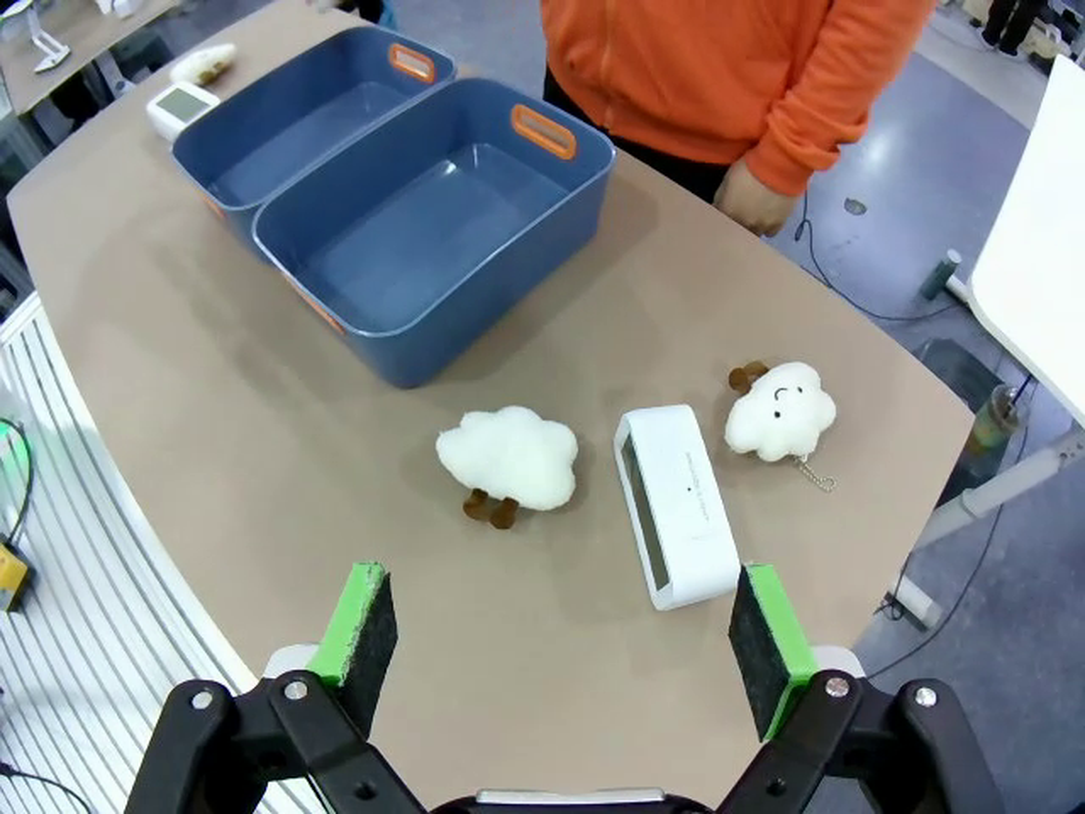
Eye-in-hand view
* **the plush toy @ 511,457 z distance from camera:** 43.2 cm.
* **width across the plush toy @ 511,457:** 9.0 cm.
